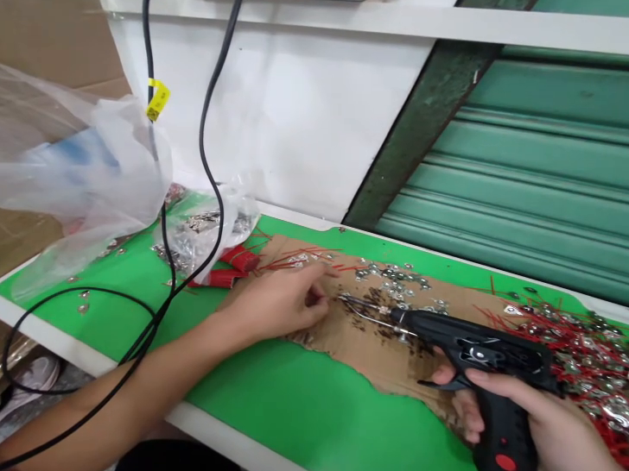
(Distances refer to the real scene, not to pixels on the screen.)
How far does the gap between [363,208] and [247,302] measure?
295 mm

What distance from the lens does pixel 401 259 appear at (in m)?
0.455

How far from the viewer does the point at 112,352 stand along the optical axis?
0.288m

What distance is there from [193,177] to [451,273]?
49.4 centimetres

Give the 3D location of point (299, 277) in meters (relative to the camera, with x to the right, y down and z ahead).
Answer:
(-0.019, 0.063, 0.309)

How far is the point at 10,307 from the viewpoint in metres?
0.296

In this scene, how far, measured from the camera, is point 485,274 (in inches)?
18.41

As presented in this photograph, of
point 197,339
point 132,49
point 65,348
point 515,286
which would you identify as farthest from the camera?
point 515,286

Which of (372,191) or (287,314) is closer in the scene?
(287,314)

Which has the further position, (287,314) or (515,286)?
(515,286)

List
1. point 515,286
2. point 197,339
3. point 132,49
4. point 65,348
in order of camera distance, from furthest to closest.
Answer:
point 515,286
point 132,49
point 65,348
point 197,339

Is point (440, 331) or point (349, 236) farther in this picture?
point (349, 236)

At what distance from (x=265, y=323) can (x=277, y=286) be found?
0.051 metres

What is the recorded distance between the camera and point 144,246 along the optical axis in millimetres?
385

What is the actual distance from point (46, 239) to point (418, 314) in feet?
1.745

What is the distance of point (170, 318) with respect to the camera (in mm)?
338

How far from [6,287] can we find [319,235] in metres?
0.471

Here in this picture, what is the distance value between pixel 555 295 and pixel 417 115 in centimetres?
39.3

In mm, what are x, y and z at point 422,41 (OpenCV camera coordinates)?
(97, -238, 259)

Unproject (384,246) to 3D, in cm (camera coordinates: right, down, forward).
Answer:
(10.9, 2.3, 47.2)

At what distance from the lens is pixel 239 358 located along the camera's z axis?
29.9 centimetres

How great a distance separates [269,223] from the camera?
0.463 meters

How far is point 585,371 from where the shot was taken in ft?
1.165
